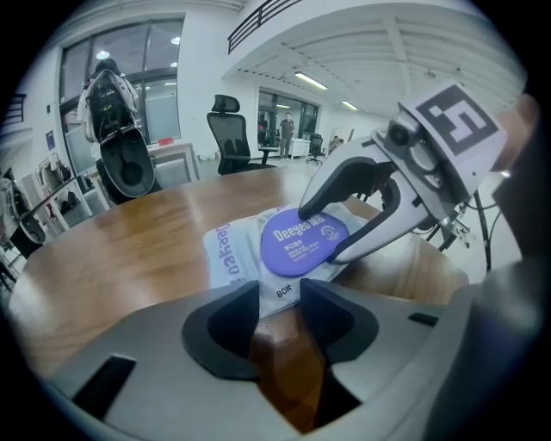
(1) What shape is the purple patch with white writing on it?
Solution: The purple patch is round.
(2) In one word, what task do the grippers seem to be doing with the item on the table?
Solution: Grasping
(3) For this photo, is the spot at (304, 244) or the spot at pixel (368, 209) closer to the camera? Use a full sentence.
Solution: In the comparison between the spot at (304, 244) and the spot at pixel (368, 209), the closer to the camera is the spot at (304, 244).
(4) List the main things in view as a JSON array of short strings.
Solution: ["wooden table", "white and purple packets", "robot grippers", "office chairs", "standing person", "windows", "ceiling lights", "railing"]
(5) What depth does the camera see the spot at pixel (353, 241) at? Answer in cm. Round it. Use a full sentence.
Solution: The spot at pixel (353, 241) has a depth from the camera of 9 cm.
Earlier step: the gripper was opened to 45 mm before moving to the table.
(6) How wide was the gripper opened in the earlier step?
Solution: The gripper was opened to 45 mm.
